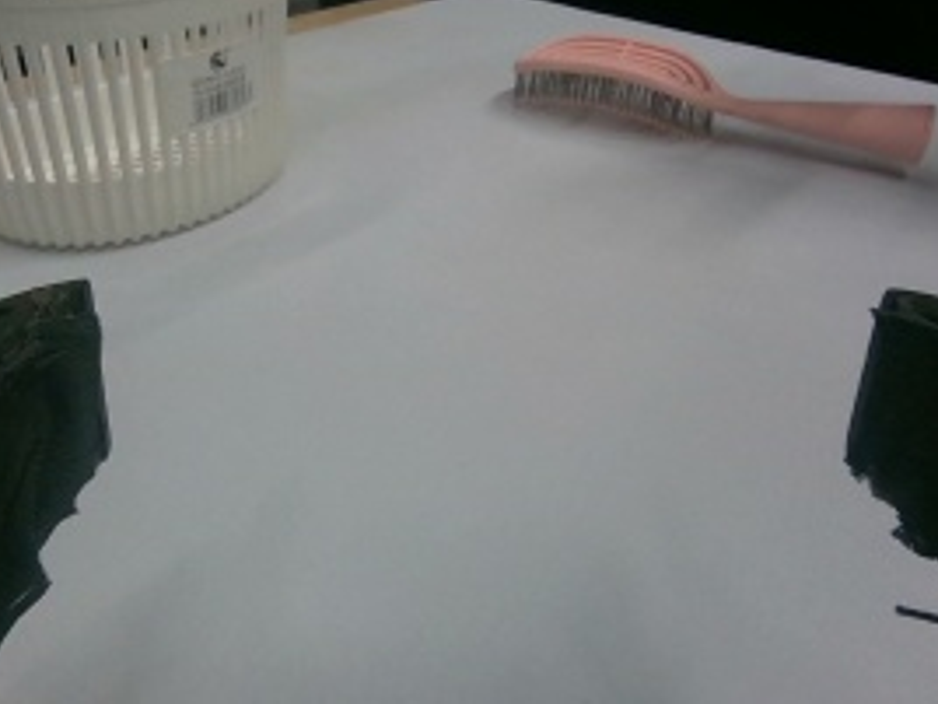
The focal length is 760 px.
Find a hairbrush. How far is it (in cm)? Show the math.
Location: (621, 75)
Edges: (524, 59), (929, 139)
Apparent size = √((929 − 524)² + (139 − 59)²) = 413 px
Actual size ≈ 21.7 cm
Distance = focal length × actual size ÷ apparent size = 760 × 21.7 ÷ 413 = 39.9 cm
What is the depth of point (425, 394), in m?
0.24
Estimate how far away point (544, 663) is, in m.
0.17
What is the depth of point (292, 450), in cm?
21.7
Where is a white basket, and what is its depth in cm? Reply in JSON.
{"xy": [89, 36], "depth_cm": 25.3}
